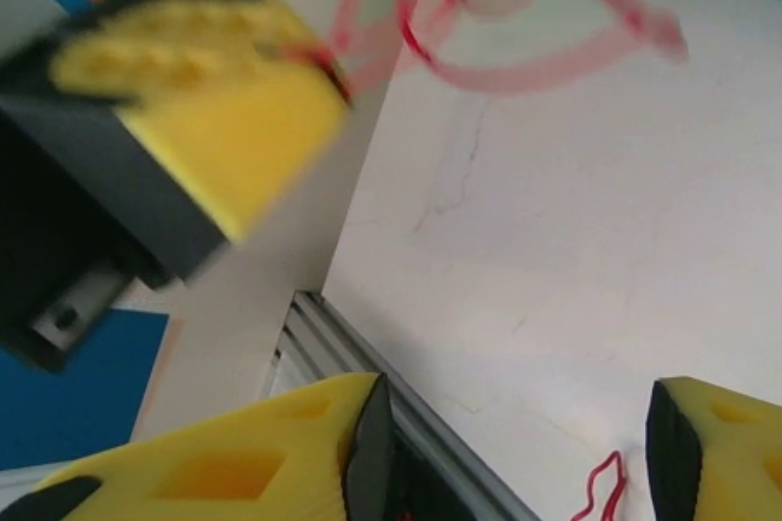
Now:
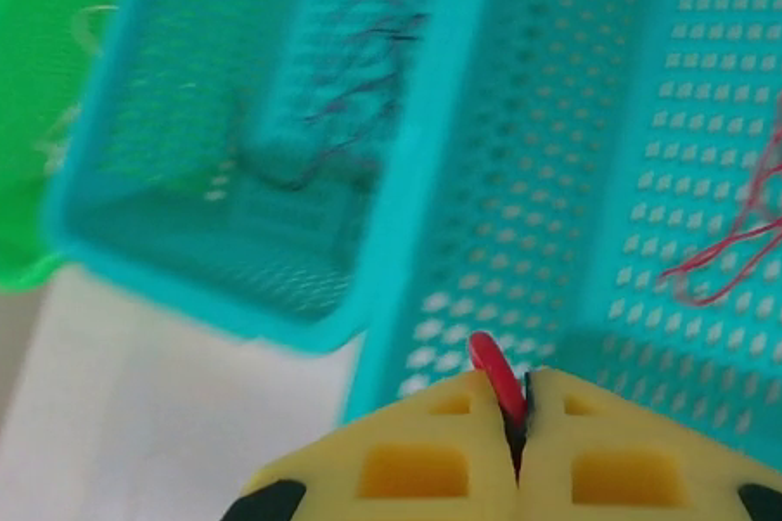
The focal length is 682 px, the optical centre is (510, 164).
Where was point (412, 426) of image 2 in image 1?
on the gripper
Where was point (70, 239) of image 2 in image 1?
out of view
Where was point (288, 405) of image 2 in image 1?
[609, 40]
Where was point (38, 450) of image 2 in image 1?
[406, 121]
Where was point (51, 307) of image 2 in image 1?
[415, 24]
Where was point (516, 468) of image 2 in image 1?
on the gripper
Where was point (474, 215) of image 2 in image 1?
out of view
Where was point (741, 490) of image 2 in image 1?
on the gripper
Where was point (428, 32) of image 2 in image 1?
out of view
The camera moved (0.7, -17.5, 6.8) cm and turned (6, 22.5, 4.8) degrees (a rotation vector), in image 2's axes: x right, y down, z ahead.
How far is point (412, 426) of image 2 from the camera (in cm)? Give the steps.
Match in image 1: it moves with the camera, so can't triangulate
Depth ≈ 7.5 cm
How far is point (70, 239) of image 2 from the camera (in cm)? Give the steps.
Match in image 1: out of view, so can't triangulate
Depth ≈ 36.6 cm
